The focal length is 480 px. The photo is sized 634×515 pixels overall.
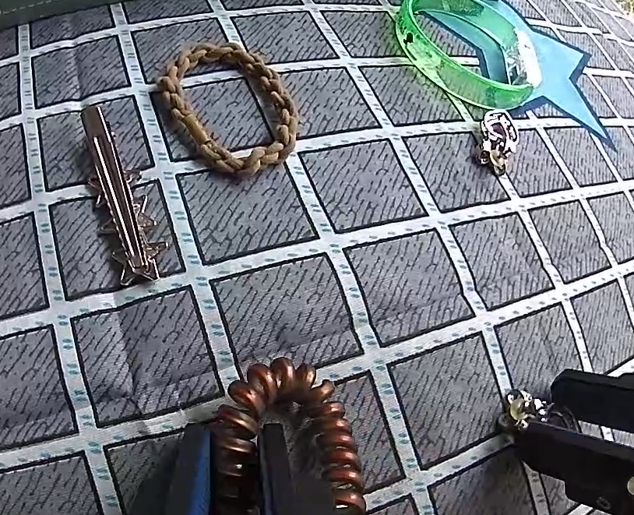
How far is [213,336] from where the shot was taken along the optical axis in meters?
0.132

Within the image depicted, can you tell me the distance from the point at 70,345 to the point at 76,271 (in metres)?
0.023

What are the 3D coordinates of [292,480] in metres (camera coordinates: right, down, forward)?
(-0.004, 0.046, 0.091)

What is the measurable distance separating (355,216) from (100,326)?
0.291ft

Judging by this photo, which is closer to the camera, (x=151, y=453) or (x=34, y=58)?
(x=151, y=453)

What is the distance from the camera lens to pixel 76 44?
6.65 inches

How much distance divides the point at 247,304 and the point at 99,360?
1.80 inches

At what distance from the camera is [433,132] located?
0.616 feet

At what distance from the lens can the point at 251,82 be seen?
0.579 feet

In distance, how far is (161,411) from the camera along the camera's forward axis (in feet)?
0.397

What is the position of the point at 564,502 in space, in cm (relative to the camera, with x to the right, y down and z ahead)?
(9.2, 8.2, 13.9)

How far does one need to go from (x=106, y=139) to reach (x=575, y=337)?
0.184 metres

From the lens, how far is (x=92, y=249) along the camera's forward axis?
135 mm

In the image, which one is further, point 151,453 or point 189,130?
point 189,130

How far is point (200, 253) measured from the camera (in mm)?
143

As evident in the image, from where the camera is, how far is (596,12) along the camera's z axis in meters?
0.308

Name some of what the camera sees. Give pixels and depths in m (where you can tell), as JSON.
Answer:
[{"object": "green plastic bangle", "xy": [465, 44]}, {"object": "brown spiral hair tie", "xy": [325, 422]}, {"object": "silver hair clip", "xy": [122, 196], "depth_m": 0.137}, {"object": "tan braided bracelet", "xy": [231, 111]}]

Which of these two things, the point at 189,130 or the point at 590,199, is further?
the point at 590,199
